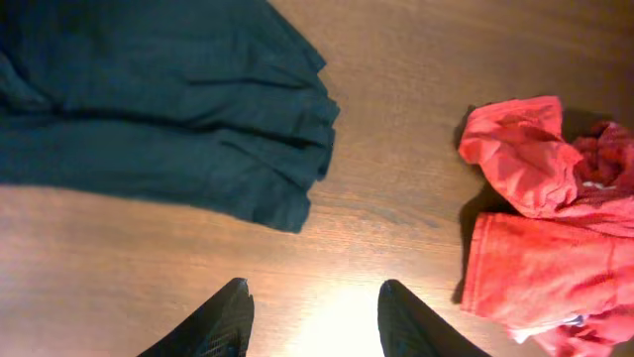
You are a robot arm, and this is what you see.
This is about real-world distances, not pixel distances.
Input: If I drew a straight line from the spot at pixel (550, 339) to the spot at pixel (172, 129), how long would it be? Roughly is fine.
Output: Around 0.52 meters.
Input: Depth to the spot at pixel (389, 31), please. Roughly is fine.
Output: The depth is 0.41 meters.
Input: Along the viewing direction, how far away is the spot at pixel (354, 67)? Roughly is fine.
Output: About 0.40 meters.
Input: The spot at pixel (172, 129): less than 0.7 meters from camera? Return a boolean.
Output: true
